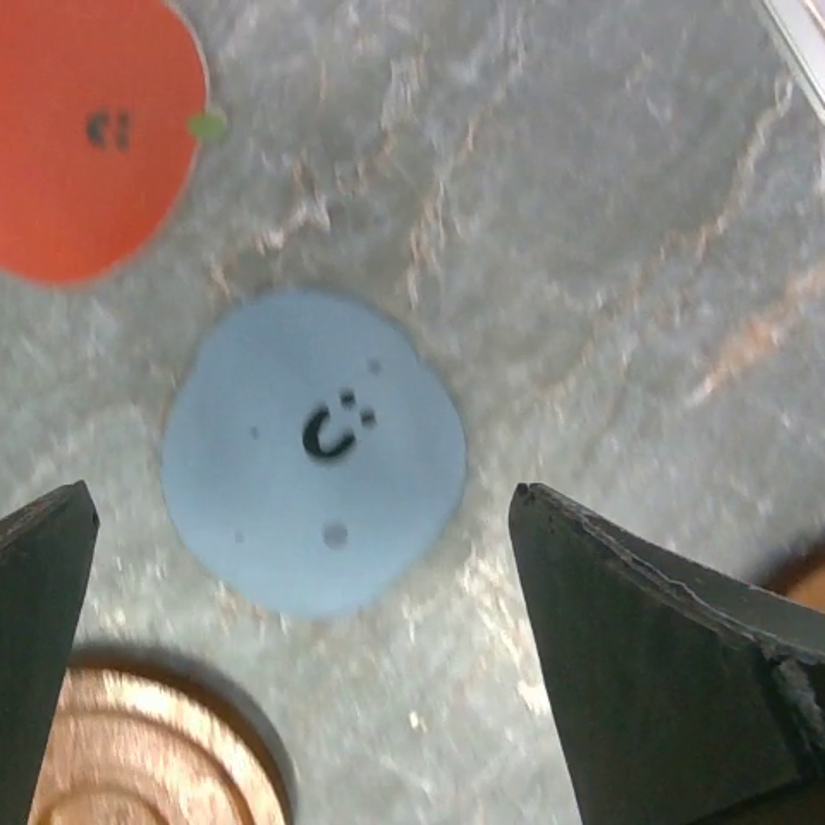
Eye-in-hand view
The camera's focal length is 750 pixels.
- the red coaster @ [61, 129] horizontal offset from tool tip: left by 65 mm
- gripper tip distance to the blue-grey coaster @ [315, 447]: 57 mm
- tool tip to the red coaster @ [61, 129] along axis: 104 mm
